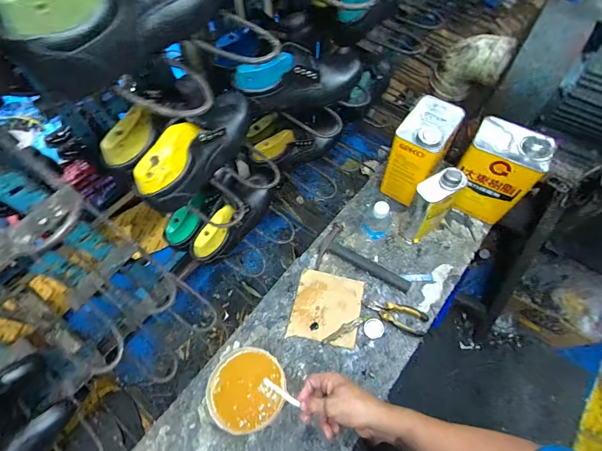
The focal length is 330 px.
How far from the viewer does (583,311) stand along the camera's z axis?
1194mm

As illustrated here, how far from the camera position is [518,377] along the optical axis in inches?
52.04

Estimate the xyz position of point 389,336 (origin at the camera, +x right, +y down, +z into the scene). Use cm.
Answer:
(19.7, 24.6, 73.4)

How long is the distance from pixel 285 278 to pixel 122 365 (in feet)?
2.821

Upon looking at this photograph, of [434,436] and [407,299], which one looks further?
[407,299]

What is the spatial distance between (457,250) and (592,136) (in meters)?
0.360

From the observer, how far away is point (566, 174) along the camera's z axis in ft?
2.669

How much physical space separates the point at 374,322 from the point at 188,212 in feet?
1.616

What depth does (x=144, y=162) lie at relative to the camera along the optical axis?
52.4 cm

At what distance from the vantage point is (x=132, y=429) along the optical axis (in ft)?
3.585

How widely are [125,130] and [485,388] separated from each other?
60.68 inches

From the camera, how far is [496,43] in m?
0.832

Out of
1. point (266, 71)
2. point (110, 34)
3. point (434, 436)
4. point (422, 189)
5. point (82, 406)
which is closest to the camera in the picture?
point (110, 34)

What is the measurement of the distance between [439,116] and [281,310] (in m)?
0.574

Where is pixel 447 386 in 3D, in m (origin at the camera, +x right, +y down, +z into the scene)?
(0.610, 0.671, 1.378)

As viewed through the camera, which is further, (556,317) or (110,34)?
(556,317)

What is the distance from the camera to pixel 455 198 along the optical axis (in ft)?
2.736

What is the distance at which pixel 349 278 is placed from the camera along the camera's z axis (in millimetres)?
815

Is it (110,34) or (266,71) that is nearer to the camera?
(110,34)

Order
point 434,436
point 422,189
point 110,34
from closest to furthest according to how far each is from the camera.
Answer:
point 110,34 < point 434,436 < point 422,189

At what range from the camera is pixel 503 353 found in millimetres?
1328

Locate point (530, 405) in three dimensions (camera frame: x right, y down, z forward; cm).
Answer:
(89.1, 70.0, 128.6)

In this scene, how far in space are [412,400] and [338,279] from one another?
896 millimetres
